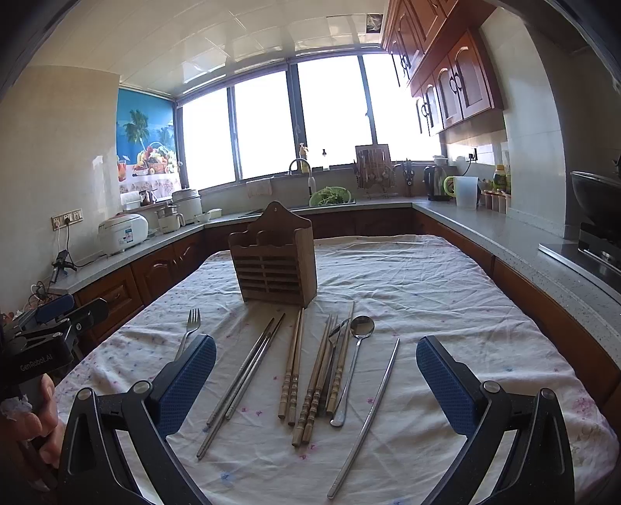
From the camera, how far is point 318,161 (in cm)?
198.1

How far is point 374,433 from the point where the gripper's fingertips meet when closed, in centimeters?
13.5

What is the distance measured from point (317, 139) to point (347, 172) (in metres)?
0.460

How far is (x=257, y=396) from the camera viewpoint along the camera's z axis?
0.236 m

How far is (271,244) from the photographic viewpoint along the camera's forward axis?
17.06 inches

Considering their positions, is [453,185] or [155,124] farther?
[155,124]

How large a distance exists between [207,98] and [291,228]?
253.9 centimetres

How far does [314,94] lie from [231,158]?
103.4 cm

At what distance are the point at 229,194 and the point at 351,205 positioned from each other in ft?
4.140

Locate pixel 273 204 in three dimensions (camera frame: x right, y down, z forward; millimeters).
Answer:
(-81, -120, 450)

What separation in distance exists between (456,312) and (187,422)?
1.324 feet

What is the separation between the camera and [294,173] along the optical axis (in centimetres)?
191.8

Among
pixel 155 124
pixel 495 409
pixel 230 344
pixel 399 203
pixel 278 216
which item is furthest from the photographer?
pixel 155 124

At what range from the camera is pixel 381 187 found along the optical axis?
1.700 m

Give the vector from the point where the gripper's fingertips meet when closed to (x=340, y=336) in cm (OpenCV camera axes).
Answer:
(3.4, 6.3, 20.0)

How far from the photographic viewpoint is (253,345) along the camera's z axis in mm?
330

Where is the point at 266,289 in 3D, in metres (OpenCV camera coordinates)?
(-0.091, 0.043, 0.440)

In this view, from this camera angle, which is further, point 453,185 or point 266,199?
point 266,199

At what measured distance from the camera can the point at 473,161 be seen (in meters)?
1.314

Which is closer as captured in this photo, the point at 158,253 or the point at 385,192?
the point at 158,253

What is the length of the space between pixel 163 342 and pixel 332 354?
290 mm

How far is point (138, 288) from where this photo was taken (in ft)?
3.253

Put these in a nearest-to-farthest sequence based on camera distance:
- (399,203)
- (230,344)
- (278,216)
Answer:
(230,344) → (278,216) → (399,203)

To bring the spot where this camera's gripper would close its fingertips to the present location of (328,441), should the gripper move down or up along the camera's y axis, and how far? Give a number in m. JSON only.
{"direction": "down", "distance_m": 0.122}

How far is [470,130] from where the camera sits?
3.472 ft

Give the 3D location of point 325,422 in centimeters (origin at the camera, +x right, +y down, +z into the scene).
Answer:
(0.9, 15.1, 19.6)

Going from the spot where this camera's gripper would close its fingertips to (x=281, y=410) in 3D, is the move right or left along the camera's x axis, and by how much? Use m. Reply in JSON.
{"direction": "left", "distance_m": 0.035}
